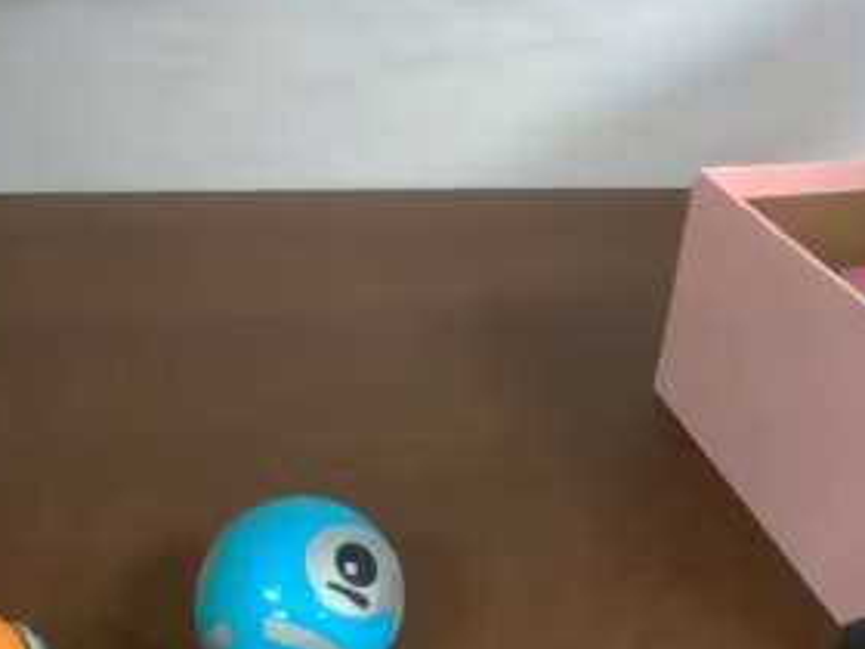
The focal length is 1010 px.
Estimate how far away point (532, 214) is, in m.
0.60
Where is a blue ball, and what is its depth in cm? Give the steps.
Location: (304, 579)
Edge pixels: (199, 602), (403, 602)
Size in pixels = 403 - 199 = 204 px
Physical size ≈ 5.5 cm
Distance from the camera = focal length · physical size / size in pixels = 1010 · 5.5 / 204 = 27.2 cm
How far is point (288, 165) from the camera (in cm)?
61.2
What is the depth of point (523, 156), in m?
0.62
